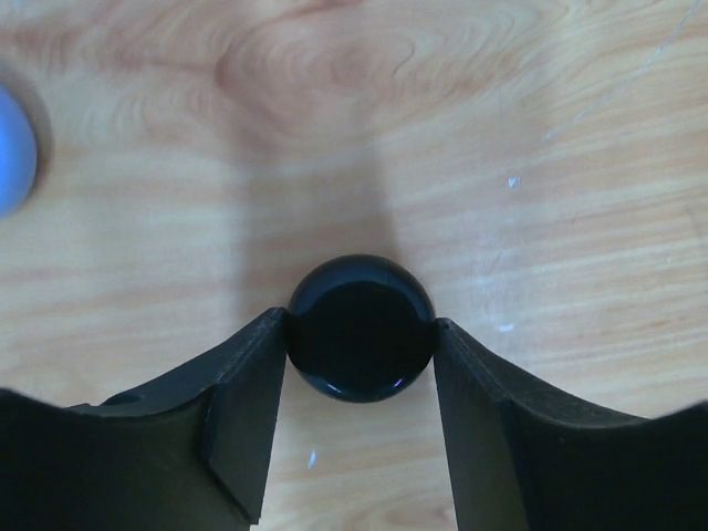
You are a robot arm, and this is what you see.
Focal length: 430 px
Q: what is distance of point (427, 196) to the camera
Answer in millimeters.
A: 146
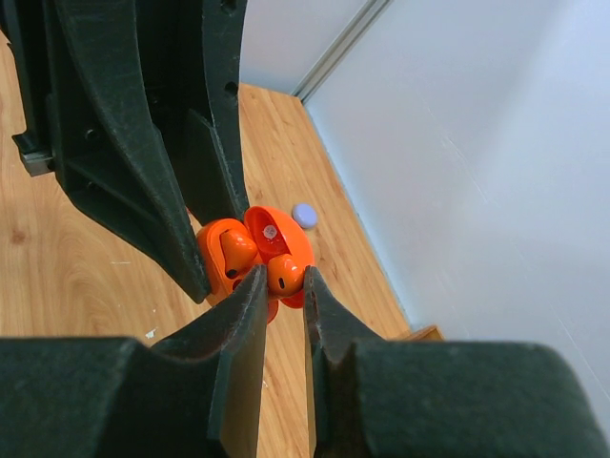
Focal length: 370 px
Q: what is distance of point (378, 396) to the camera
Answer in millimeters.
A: 31
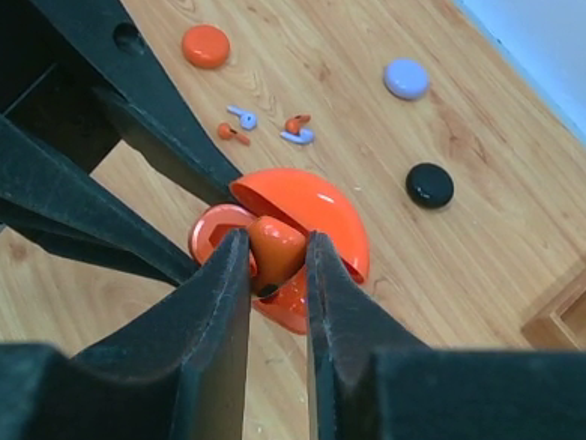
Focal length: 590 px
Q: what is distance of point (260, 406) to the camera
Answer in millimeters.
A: 458
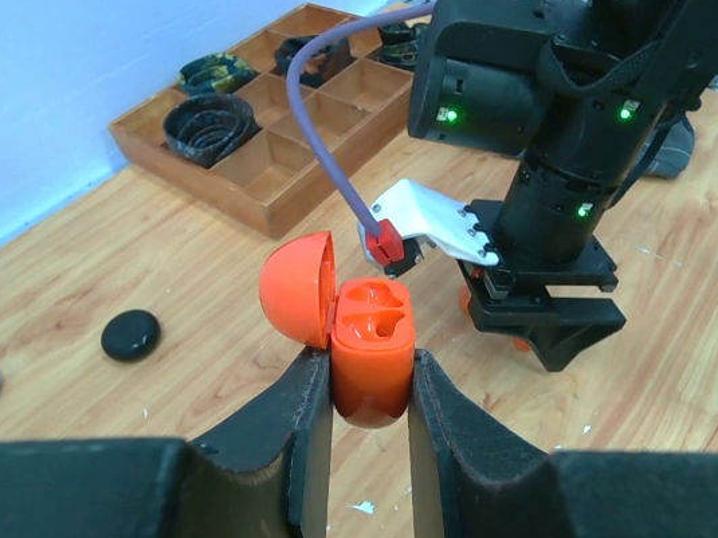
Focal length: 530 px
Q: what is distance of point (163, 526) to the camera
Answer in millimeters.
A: 38
